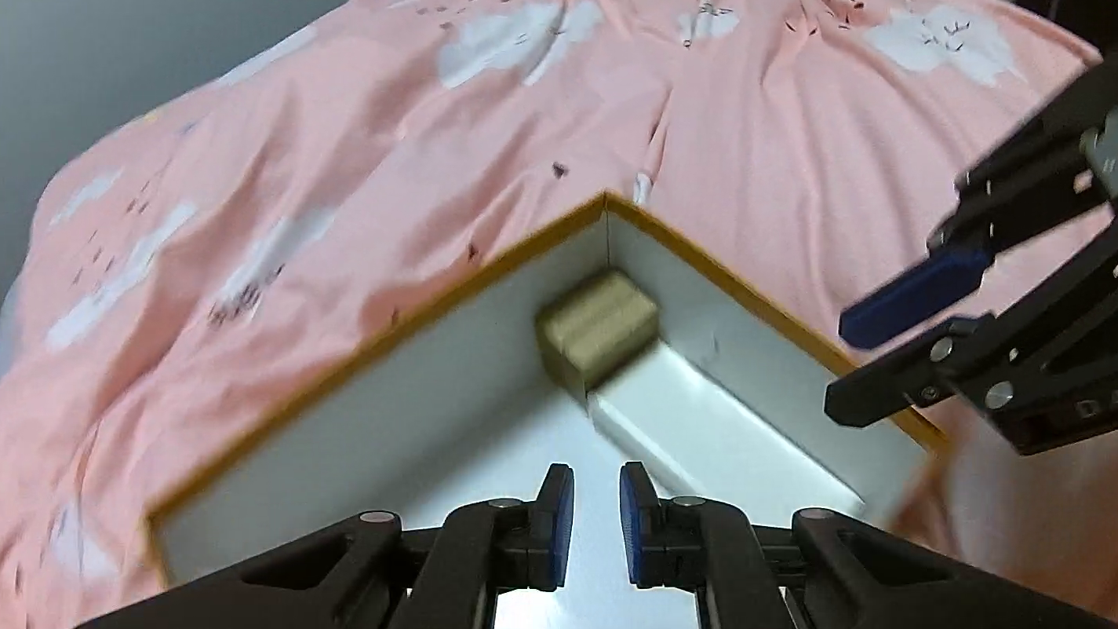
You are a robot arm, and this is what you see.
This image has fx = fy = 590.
Is the width of the tan block located at [595, 327] under 2 inches?
a. Yes b. No
-> b. No
What is the camera-frame offset (left/right, up/down, forward/back) of the tan block located at [595, 327] relative to the white box located at [719, 433]?
a. 3 inches to the right, then 2 inches up, then 0 inches forward b. 3 inches to the left, then 2 inches up, then 0 inches forward c. 3 inches to the left, then 2 inches down, then 0 inches forward d. 3 inches to the right, then 2 inches down, then 0 inches forward
-> b. 3 inches to the left, then 2 inches up, then 0 inches forward
